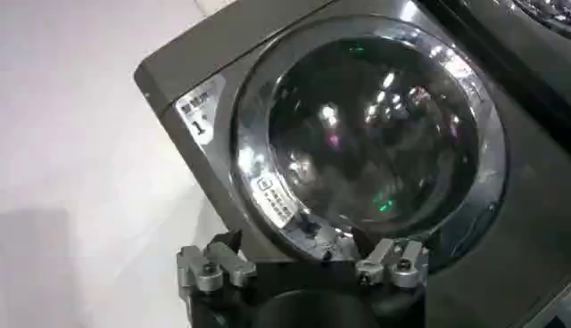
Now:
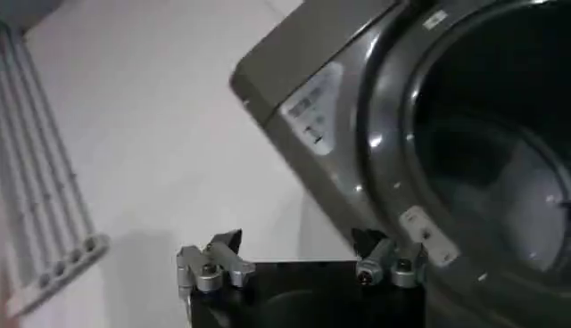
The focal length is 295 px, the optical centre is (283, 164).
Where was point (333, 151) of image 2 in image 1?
[211, 142]
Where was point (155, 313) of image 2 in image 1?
[41, 292]
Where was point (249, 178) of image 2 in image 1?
[156, 162]
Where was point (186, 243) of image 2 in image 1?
[83, 222]
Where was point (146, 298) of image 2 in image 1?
[31, 278]
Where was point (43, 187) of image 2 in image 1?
out of view
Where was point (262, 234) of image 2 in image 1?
[165, 215]
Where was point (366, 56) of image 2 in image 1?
[244, 75]
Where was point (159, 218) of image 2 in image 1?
[53, 196]
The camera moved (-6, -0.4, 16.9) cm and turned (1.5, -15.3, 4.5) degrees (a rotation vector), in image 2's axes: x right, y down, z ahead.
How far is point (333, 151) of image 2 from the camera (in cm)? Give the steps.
Match in image 1: (211, 142)
Lens distortion: small
With the camera's turn undone = (211, 142) rotated by (-1.5, 15.3, -4.5) degrees = (290, 153)
Disparity in x = 290 - 333 = -43 px
Pixels from centre = 290 - 283 = 7 px
Depth = (focal length · move right - pixels from centre · move ahead) / disparity = (295 · (-6) - 7 · 16.9) / (-43) = (-1770 - 118.3) / (-43) = -1888.3 / (-43) = 43.9 cm
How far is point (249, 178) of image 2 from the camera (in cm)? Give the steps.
Match in image 1: (156, 162)
Lens distortion: small
With the camera's turn undone = (156, 162) rotated by (-1.5, 15.3, -4.5) degrees = (242, 176)
Disparity in x = 242 - 249 = -7 px, too small to triangulate
Depth by eye ≈ 136.7 cm
